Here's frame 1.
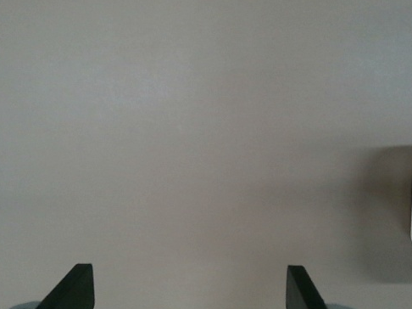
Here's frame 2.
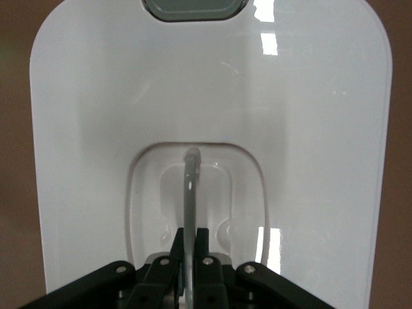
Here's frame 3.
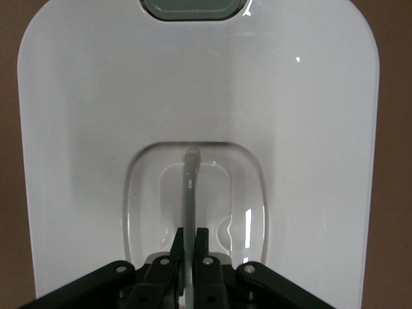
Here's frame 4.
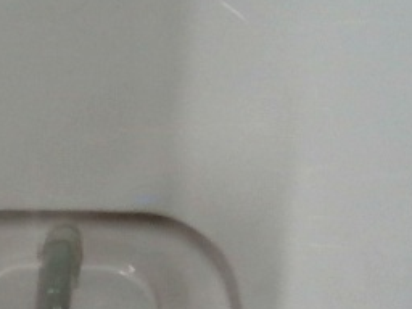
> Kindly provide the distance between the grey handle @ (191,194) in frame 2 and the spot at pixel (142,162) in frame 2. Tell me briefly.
Approximately 5 centimeters.
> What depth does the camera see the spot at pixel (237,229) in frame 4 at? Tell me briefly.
About 17 centimeters from the camera.
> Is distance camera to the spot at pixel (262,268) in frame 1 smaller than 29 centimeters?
no
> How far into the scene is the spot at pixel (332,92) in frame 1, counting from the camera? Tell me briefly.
Close to 56 centimeters.
